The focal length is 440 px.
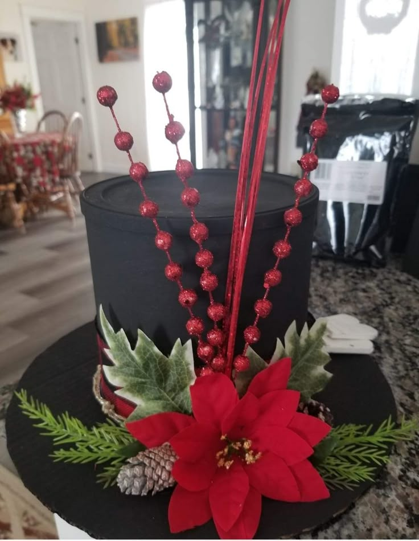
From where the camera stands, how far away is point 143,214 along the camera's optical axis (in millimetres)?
411

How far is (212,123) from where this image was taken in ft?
11.5

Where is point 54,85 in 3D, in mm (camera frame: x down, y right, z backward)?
(-2396, -2004, -5762)

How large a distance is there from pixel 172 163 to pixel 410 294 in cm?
471

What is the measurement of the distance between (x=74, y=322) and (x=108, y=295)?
1.73 m

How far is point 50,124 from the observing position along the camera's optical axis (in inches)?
214

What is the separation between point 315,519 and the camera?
412mm

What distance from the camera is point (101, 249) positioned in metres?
0.48

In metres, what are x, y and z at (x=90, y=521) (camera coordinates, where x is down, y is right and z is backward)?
(0.23, -0.11, -0.42)

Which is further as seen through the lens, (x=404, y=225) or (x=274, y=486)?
(x=404, y=225)

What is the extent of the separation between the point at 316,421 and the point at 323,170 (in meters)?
0.64

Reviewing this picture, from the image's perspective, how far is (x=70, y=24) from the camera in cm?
545

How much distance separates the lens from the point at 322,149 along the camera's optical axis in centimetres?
93

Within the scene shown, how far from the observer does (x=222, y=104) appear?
11.2 feet

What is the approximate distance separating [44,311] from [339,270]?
5.66ft

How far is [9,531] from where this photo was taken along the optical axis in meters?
0.81

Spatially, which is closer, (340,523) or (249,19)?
(340,523)

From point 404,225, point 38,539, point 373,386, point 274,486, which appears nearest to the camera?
point 274,486

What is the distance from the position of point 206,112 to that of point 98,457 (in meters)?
3.36

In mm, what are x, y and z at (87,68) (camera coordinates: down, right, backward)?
(-2505, -1505, -5500)

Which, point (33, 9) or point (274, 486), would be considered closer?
point (274, 486)

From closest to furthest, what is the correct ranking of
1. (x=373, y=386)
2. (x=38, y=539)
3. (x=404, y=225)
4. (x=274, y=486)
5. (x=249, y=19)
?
1. (x=274, y=486)
2. (x=373, y=386)
3. (x=38, y=539)
4. (x=404, y=225)
5. (x=249, y=19)

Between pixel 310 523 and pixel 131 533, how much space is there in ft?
0.54
